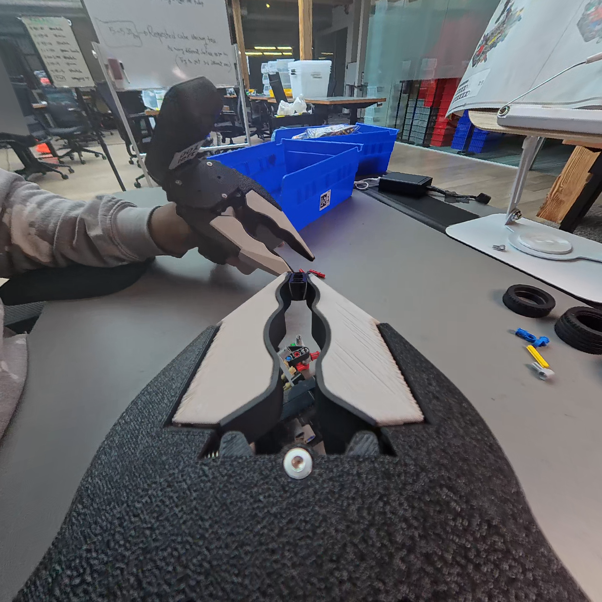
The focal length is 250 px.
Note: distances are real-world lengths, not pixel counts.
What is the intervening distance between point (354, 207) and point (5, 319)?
562 millimetres

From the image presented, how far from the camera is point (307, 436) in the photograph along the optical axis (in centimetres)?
16.3

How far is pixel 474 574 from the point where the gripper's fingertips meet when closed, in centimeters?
13.0

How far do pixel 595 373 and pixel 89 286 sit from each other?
1.757 feet

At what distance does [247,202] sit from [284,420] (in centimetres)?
22.2

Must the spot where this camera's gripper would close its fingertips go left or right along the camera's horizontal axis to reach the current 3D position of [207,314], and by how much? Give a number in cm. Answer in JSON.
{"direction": "left", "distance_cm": 10.7}

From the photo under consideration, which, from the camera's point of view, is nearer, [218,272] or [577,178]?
[218,272]

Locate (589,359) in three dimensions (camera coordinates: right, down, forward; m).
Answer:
(0.258, 0.052, 0.226)

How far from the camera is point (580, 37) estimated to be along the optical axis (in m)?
0.27

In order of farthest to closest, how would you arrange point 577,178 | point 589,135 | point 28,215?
1. point 577,178
2. point 28,215
3. point 589,135

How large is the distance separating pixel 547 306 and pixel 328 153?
19.36 inches

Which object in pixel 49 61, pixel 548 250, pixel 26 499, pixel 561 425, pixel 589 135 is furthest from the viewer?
pixel 49 61

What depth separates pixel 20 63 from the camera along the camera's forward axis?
12.156 feet

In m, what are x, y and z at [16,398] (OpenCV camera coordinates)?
(-0.236, 0.080, 0.209)

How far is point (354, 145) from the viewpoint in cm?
53.0

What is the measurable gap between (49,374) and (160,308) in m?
0.11

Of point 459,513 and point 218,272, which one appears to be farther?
point 218,272

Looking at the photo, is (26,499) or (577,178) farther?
(577,178)

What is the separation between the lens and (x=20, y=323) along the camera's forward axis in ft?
0.97

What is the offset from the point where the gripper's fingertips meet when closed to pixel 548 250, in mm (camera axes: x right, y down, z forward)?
(343, -56, 198)

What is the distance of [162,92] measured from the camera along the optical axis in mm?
2288

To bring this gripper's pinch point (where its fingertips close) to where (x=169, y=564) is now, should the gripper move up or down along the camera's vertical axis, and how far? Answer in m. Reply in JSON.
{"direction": "down", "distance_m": 0.056}

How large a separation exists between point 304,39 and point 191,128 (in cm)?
606.0

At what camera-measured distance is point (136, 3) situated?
1615mm

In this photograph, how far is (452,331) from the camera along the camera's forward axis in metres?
0.26

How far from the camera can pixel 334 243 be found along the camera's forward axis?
0.41 meters

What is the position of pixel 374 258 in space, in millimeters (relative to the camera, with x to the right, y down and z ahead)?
(108, -63, 372)
